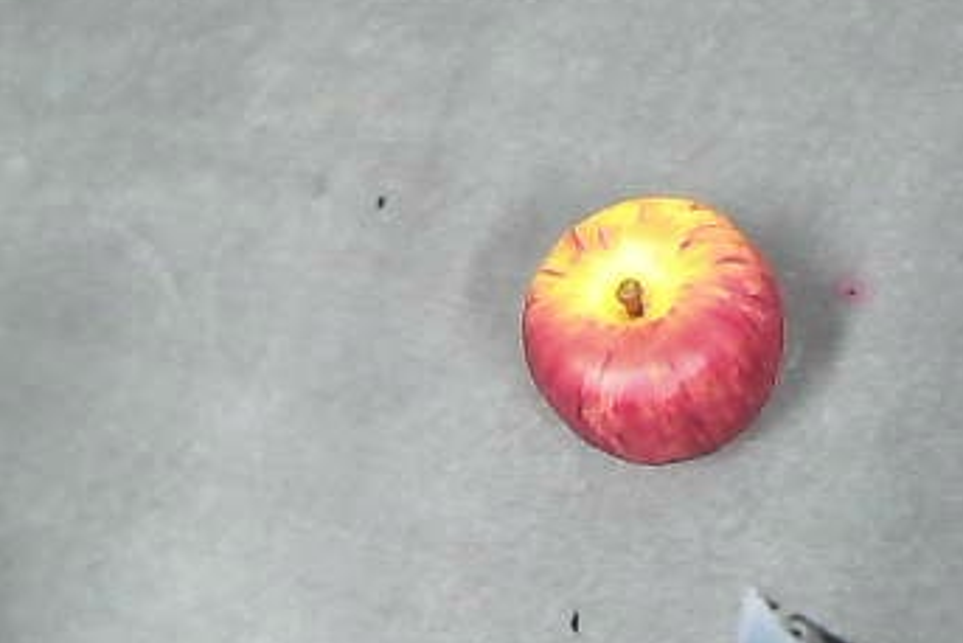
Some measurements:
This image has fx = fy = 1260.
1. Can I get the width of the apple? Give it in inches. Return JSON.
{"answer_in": 2.9}
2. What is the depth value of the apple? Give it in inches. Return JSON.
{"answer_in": 13.2}
